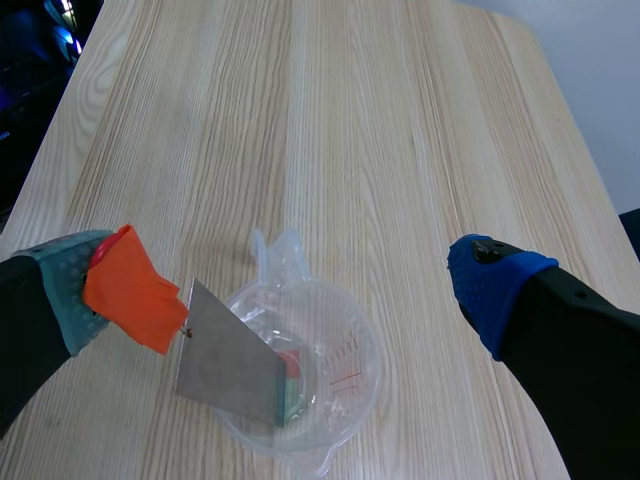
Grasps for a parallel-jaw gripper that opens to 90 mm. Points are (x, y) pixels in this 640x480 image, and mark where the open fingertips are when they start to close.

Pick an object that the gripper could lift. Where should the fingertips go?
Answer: [[176, 297], [306, 347]]

